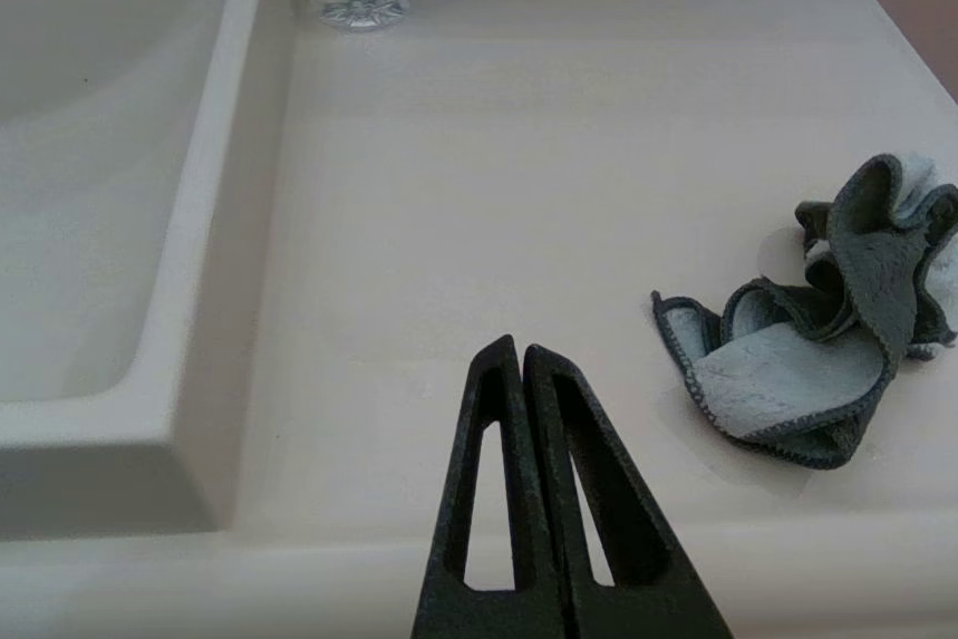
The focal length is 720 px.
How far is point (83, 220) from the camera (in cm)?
37.8
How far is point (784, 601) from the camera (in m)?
0.246
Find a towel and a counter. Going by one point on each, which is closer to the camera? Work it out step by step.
Towel: pixel (818, 323), depth ≈ 26.4 cm
Counter: pixel (484, 213), depth ≈ 34.4 cm
Depths: 26.4 < 34.4
Closer: towel
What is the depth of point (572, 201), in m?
0.351
